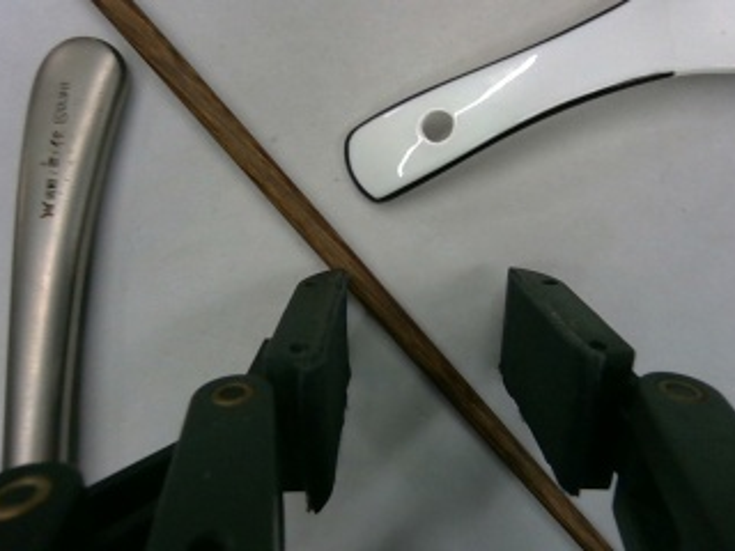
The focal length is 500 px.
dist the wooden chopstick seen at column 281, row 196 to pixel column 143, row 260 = 1.3 inches
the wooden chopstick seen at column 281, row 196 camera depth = 4.4 inches
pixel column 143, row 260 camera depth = 4.4 inches
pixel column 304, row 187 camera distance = 4.4 inches
